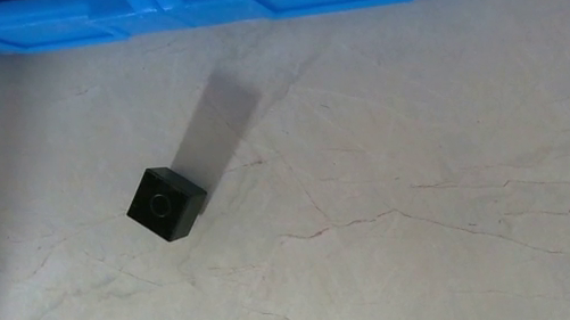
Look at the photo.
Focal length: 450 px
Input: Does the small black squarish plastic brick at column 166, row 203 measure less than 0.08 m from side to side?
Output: yes
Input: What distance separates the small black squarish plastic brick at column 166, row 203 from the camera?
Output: 253 mm
